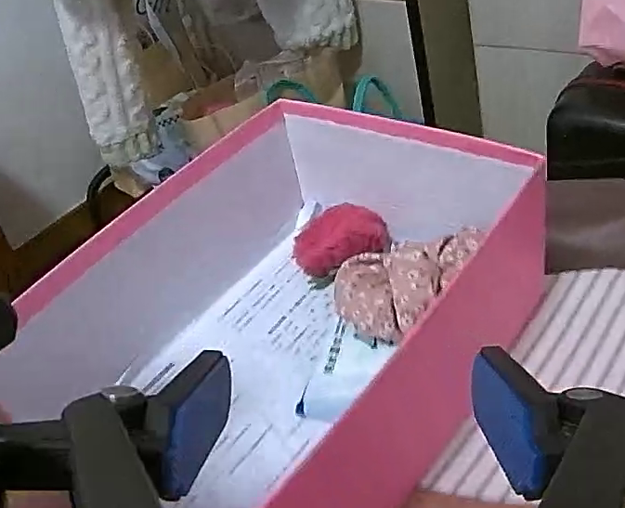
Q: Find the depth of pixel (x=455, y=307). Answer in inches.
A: It's about 13 in away.
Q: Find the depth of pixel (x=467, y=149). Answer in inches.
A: It's about 16 in away.
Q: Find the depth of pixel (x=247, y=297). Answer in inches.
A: It's about 19 in away.
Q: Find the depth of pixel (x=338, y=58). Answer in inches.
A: It's about 56 in away.
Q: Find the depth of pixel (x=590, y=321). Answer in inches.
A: It's about 16 in away.
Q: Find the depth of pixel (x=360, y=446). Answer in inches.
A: It's about 11 in away.
